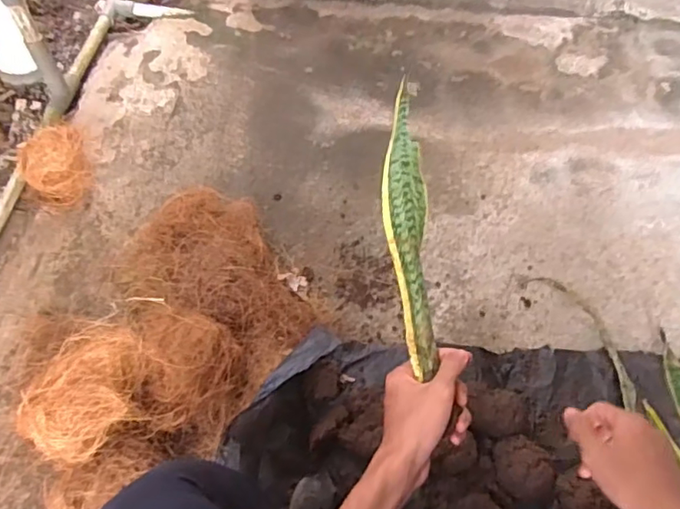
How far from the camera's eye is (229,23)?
1.109 meters

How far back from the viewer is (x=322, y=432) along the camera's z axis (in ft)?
2.123

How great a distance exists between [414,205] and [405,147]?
6.4 cm

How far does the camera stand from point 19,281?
795 millimetres

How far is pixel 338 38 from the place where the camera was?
1098 millimetres

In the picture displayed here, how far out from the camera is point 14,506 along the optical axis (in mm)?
633

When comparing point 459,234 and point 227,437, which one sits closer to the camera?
point 227,437

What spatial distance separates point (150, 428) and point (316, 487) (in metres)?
0.214

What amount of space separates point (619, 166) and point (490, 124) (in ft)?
0.714

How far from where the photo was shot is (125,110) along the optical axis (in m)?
0.982

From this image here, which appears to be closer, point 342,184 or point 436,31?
point 342,184

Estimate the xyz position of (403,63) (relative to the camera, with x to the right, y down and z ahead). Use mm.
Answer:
(117, -353, 1065)

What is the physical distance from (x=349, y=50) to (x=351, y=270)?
0.491 meters

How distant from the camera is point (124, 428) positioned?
0.623 meters

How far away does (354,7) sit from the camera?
1.138 meters

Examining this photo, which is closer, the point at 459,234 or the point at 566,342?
the point at 566,342

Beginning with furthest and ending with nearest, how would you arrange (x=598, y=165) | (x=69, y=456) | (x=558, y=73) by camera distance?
1. (x=558, y=73)
2. (x=598, y=165)
3. (x=69, y=456)

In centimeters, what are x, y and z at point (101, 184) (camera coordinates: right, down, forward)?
(-37.1, -10.9, 88.7)

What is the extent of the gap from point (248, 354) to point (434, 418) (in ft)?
0.989

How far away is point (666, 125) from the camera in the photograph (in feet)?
3.198

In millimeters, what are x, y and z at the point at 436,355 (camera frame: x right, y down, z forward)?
(88, 92, 515)

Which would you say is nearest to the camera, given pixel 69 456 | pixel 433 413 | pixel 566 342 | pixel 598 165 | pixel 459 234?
pixel 433 413

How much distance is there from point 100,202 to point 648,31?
41.42 inches
